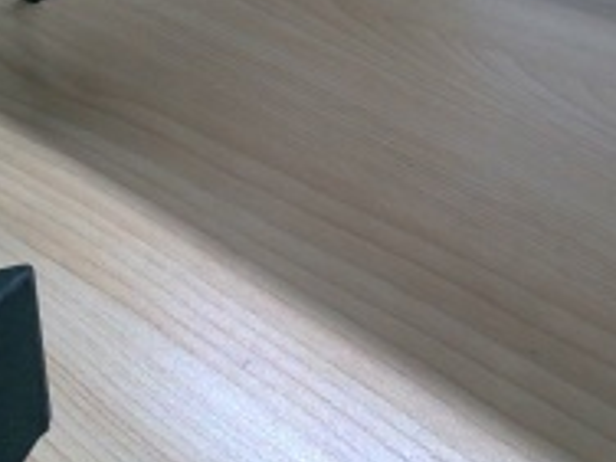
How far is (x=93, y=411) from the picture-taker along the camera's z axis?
0.175m

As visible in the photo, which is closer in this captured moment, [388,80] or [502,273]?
[502,273]

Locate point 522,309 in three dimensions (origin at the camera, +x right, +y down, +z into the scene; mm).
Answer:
(56, 21, 187)

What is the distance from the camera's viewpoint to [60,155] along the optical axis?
25.1cm

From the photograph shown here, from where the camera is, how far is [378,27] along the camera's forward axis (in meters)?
0.295

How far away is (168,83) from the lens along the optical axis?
27.8 cm

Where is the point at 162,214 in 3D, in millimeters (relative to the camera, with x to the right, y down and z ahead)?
(-46, -5, 224)

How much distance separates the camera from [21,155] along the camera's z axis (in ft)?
0.830

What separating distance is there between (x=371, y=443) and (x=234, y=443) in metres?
0.032

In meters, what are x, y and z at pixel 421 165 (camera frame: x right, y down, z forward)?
(0.036, -0.021, 0.232)

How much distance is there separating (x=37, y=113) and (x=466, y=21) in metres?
0.174

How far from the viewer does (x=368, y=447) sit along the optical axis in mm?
162

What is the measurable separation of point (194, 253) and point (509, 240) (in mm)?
91

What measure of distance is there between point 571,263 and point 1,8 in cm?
28.2

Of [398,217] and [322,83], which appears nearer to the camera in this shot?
[398,217]

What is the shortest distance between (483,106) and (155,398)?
15.1 centimetres

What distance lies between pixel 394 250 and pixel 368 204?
0.021m

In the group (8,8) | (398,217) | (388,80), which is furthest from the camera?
(8,8)

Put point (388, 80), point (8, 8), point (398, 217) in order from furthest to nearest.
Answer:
point (8, 8)
point (388, 80)
point (398, 217)

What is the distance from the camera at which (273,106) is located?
10.25 inches

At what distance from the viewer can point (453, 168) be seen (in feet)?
0.753

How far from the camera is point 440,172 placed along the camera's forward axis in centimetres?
22.8
